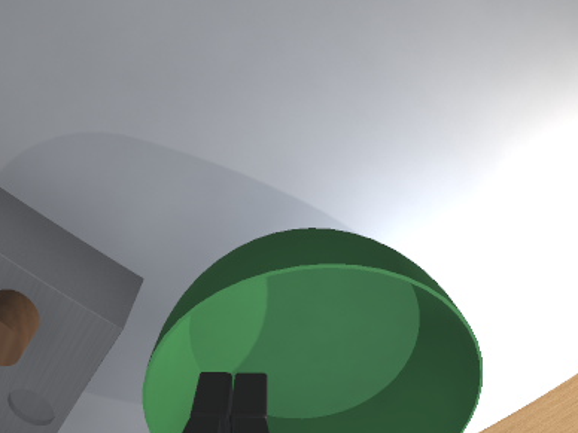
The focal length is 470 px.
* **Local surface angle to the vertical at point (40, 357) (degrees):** 90
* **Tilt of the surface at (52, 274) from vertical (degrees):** 0
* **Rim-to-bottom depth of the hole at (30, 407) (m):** 0.004
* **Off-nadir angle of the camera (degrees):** 22
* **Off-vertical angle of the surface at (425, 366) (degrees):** 20
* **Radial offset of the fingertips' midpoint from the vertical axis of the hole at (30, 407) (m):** 0.152
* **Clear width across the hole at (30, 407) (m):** 0.029
